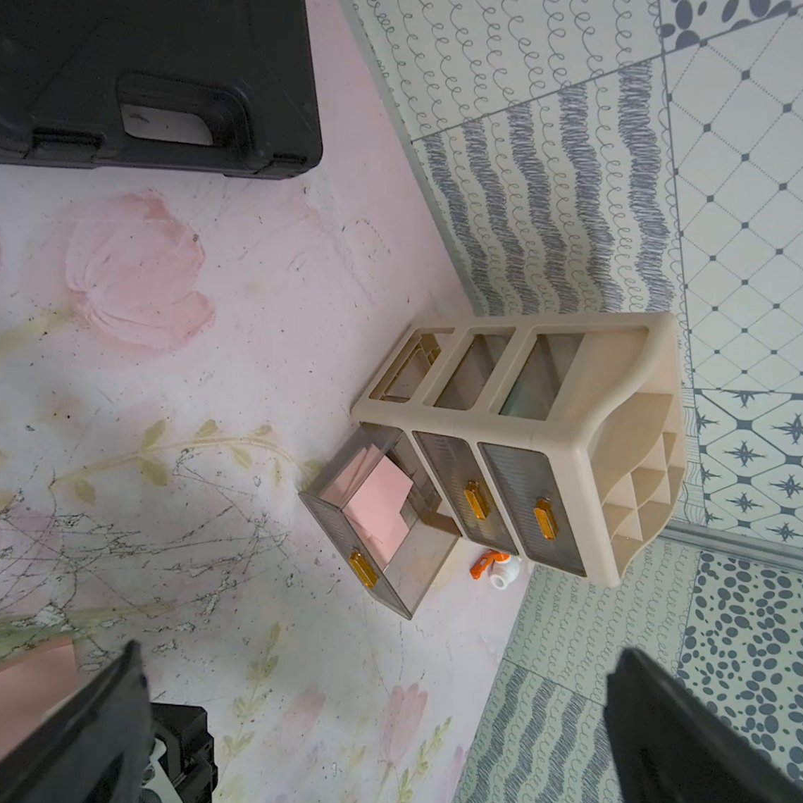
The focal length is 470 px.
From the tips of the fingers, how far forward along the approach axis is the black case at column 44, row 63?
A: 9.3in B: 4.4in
A
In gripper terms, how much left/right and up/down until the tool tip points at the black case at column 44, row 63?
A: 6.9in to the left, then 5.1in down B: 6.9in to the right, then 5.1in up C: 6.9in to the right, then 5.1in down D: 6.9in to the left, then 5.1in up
D
